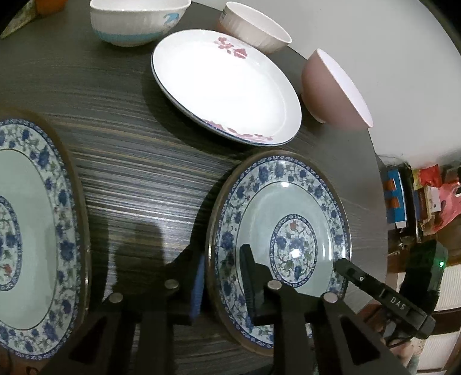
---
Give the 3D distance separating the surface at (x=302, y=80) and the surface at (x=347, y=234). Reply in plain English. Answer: Straight line: 230 millimeters.
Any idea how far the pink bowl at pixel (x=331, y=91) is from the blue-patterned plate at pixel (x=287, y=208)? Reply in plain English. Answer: The distance is about 170 millimeters.
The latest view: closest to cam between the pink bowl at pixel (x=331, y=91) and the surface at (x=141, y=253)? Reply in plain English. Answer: The surface at (x=141, y=253) is closest.
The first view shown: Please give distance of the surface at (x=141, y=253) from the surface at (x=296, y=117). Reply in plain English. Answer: They're about 204 millimeters apart.
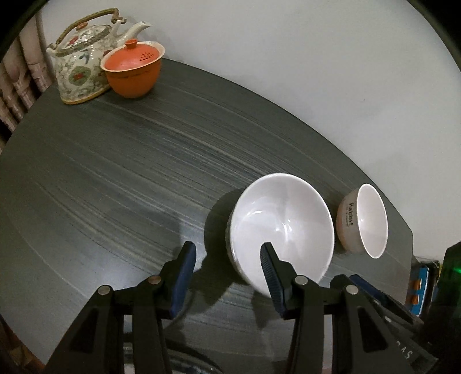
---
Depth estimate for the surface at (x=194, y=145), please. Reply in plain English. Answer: That's 208 millimeters.
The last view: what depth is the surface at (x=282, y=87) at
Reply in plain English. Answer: Close to 248 millimeters.
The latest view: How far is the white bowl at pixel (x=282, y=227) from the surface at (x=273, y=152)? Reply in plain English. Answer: The distance is about 110 millimeters.
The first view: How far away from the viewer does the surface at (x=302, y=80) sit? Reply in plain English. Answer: Approximately 243 millimeters.
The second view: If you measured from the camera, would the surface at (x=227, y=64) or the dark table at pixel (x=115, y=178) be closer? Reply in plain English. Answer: The dark table at pixel (x=115, y=178) is nearer the lens.
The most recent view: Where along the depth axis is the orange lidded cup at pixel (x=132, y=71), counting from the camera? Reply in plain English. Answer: 147 millimeters.
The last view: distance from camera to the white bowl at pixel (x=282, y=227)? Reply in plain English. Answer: The depth is 199 millimeters.
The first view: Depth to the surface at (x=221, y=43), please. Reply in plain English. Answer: Looks like 187 millimeters.
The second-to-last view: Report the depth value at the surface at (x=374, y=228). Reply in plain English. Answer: Depth: 314 millimeters.
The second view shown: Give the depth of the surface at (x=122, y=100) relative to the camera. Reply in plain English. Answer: 196 millimeters or so.
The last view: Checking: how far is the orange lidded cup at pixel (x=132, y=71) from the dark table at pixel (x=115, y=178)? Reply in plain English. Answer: About 124 millimeters apart.
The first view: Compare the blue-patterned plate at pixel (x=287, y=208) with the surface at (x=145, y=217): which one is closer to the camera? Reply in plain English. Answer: The surface at (x=145, y=217) is the nearer one.
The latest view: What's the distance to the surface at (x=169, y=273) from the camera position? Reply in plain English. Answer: Roughly 81 millimeters from the viewpoint.
